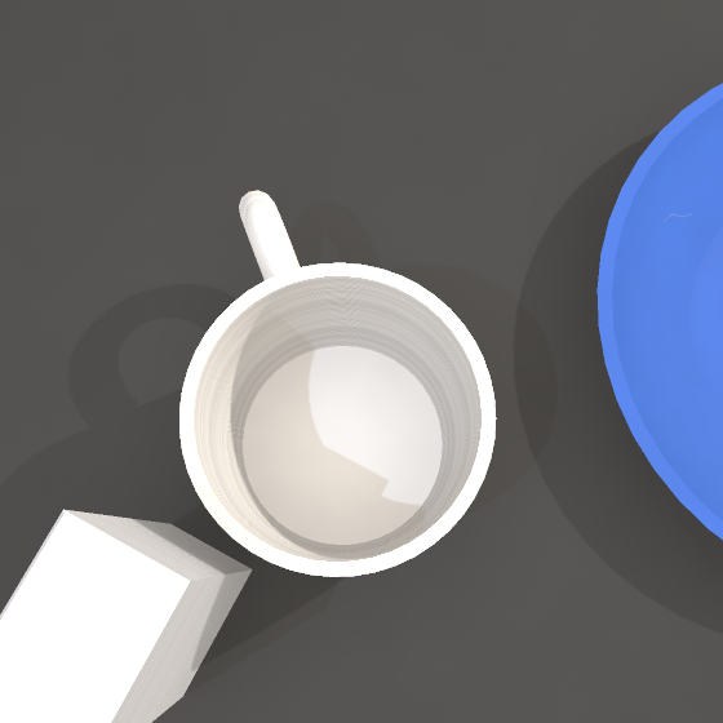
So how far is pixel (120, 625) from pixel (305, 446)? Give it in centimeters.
11
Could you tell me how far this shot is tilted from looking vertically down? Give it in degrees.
12
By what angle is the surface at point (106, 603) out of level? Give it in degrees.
0
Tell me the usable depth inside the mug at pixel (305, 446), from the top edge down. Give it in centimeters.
6
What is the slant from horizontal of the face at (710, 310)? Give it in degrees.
0
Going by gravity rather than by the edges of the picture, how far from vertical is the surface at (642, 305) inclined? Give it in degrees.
58
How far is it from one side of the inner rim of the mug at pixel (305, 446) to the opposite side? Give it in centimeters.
7
